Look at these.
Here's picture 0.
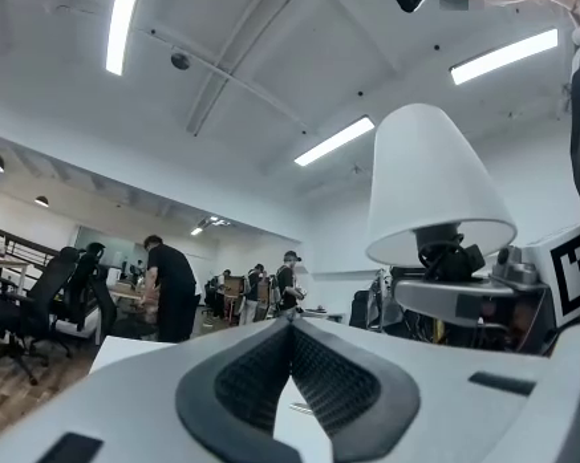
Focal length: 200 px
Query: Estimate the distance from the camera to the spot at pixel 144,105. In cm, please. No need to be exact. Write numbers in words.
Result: two hundred thirty-four centimetres
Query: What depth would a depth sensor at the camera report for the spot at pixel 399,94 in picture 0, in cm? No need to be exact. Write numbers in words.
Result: one hundred ninety-three centimetres
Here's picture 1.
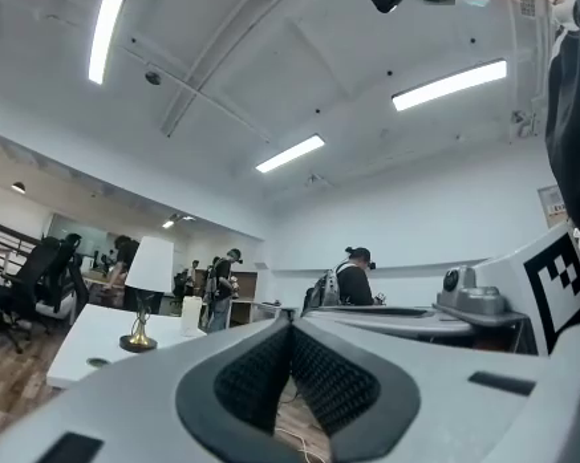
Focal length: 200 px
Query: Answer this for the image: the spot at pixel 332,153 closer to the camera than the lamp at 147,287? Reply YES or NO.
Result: NO
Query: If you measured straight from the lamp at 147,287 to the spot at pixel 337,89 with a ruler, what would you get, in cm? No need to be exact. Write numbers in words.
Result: two hundred sixty-two centimetres
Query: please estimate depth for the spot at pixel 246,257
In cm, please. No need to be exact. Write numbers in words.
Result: four hundred sixty-five centimetres
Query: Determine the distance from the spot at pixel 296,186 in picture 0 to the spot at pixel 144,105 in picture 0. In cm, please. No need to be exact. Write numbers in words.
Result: three hundred five centimetres
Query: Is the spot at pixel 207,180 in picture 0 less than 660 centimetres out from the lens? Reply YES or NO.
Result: YES
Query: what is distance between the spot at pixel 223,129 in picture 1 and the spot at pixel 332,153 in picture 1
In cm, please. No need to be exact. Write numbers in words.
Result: one hundred seventy-eight centimetres
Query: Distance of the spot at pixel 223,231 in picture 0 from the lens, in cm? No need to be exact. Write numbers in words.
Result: six hundred seven centimetres
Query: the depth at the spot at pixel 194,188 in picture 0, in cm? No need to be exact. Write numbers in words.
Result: two hundred eighty-one centimetres
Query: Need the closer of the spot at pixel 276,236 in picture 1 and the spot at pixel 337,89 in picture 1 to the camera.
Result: the spot at pixel 337,89 in picture 1
